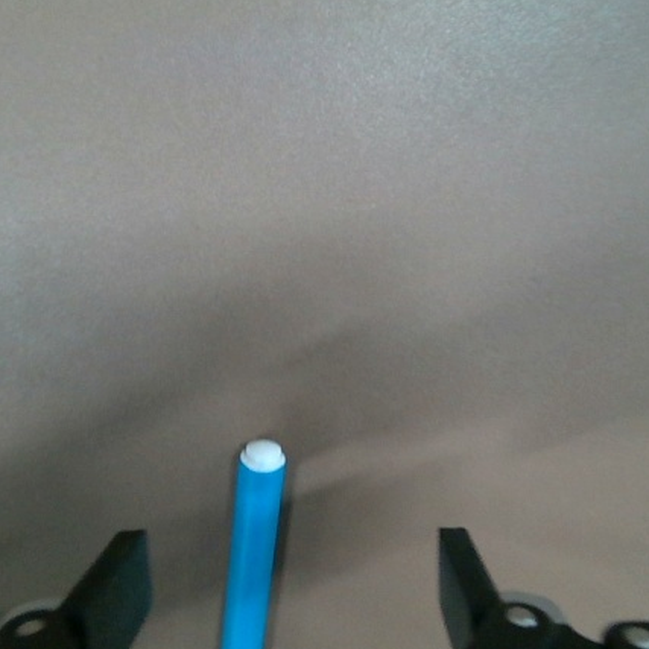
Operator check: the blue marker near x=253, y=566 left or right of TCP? It's left for the blue marker near x=253, y=566.
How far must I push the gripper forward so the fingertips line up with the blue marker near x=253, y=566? The blue marker near x=253, y=566 is 0.041 m ahead.
